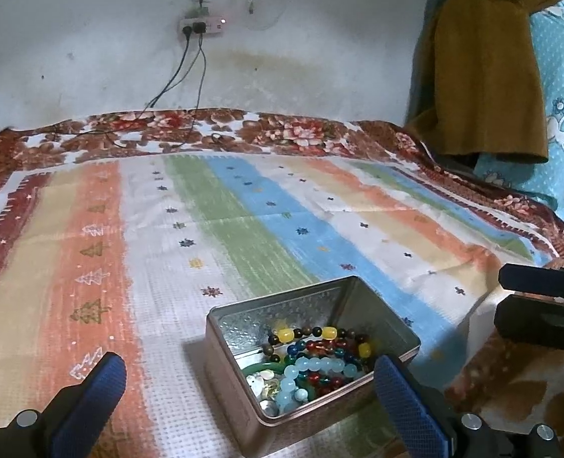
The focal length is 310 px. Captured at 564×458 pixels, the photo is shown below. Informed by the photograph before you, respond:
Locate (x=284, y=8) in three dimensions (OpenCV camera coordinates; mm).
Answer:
(41, -983, 1109)

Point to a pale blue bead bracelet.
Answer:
(315, 369)

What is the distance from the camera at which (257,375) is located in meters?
0.235

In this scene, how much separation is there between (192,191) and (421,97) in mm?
1487

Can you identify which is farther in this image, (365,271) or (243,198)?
(243,198)

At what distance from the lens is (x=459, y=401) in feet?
0.531

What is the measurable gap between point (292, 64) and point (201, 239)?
1129 mm

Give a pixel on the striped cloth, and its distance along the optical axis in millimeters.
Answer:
[194,221], 482 millimeters

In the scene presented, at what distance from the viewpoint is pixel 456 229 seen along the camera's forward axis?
673 millimetres

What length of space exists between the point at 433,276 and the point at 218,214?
1.207 ft

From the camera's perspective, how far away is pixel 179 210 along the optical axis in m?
0.511

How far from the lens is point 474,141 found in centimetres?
113.1

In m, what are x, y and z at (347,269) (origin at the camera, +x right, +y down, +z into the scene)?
(0.090, 0.055, 0.416)

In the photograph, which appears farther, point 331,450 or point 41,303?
point 41,303

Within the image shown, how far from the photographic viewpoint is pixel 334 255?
45.1 cm

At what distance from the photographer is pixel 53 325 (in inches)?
8.91

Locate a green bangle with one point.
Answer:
(268, 366)

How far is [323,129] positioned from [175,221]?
94.4 centimetres

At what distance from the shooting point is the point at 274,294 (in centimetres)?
23.4

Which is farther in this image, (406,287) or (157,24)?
(157,24)
